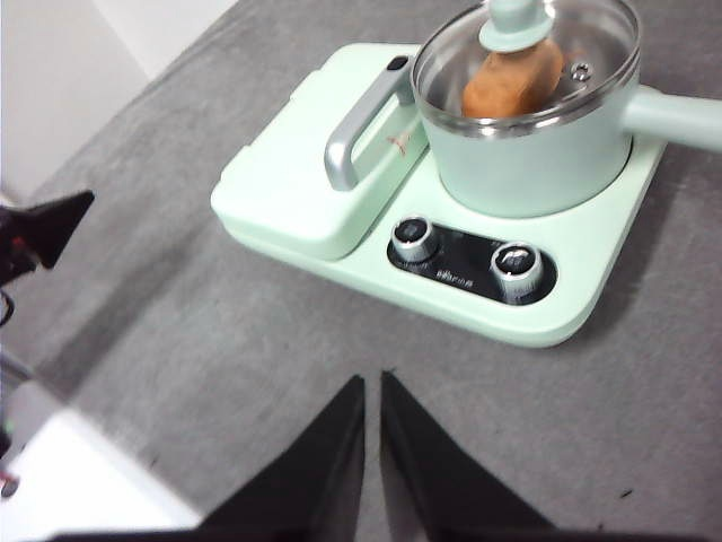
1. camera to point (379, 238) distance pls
Somewhere near 0.425 metres.
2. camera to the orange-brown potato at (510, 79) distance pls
Somewhere near 0.360 metres.
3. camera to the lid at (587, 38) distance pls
Somewhere near 0.357 metres.
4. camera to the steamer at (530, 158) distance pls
Somewhere near 0.345 metres.
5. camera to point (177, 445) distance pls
Somewhere near 0.431 metres.
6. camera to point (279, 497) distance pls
Somewhere near 0.073 metres.
